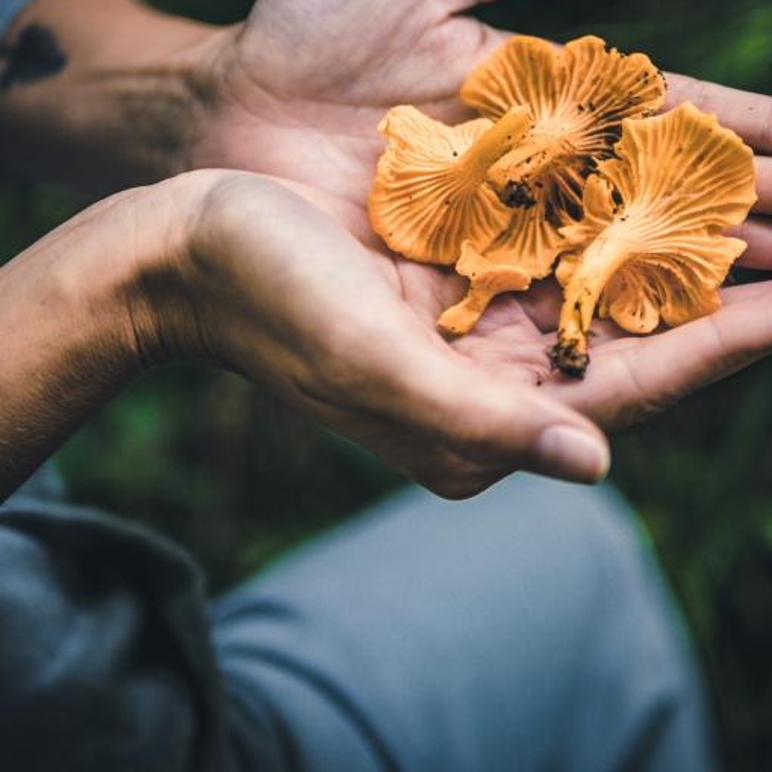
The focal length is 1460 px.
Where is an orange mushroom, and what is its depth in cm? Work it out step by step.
Pixel: (654, 230)
Endpoints: (566, 373), (718, 124)
Span in pixels = sqrt((718 - 566)**2 + (373 - 124)**2) = 292 px
Actual span ~ 6.6 cm
Distance from the camera = focal length * actual span / span in pixels = 1460 * 6.6 / 292 = 33.0 cm
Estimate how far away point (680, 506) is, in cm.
46.8
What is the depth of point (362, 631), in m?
0.35
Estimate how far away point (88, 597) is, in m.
0.30
